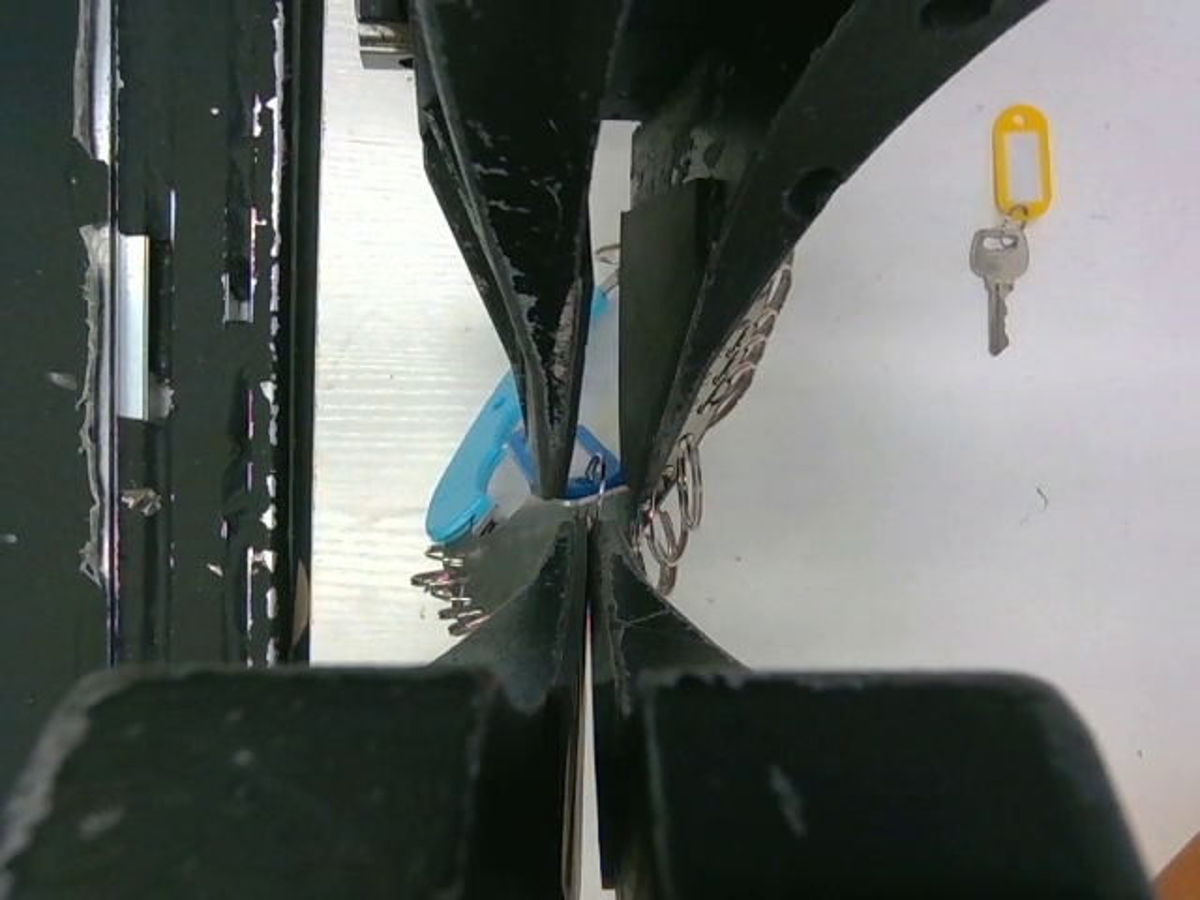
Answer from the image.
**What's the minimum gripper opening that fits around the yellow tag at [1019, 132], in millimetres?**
roughly 24 millimetres

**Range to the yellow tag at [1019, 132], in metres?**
roughly 0.305 metres

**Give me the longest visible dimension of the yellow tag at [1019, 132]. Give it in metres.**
roughly 0.048 metres

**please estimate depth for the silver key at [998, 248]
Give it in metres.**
roughly 0.307 metres

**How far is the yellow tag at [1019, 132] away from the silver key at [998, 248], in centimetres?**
roughly 4.9 centimetres

